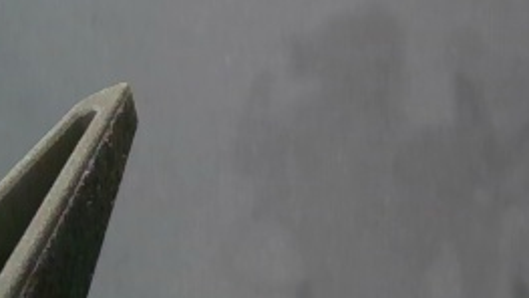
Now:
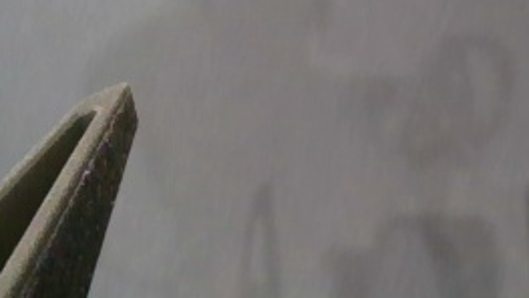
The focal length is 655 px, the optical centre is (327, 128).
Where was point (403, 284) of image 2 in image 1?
[453, 192]
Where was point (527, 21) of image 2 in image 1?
out of view
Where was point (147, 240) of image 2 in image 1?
[277, 120]
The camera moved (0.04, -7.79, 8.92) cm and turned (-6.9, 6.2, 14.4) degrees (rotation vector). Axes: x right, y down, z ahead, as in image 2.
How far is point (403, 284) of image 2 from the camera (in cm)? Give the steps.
In image 1: (453, 192)
Lens distortion: small
Corrected for the turn = (453, 192) rotated by (6.9, -6.2, -14.4) degrees = (383, 89)
Disparity in y = 89 - 284 = -195 px
Pixels from centre = 89 - 128 = -39 px
Depth = (focal length × move down - pixels from centre × move ahead) / disparity = (655 × (-7.79) - (-39) × 8.92) / (-195) = (-5102.45 - (-347.88)) / (-195) = -4754.57 / (-195) = 24.4 cm
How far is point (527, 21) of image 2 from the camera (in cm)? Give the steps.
In image 1: out of view, so can't triangulate
Depth ≈ 25.0 cm
